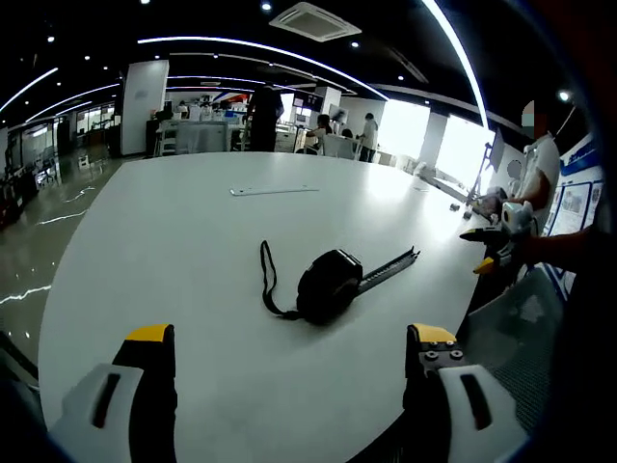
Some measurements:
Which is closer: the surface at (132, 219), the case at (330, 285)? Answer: case at (330, 285)
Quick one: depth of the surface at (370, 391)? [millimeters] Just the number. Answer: 171
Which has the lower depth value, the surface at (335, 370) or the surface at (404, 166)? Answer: surface at (335, 370)
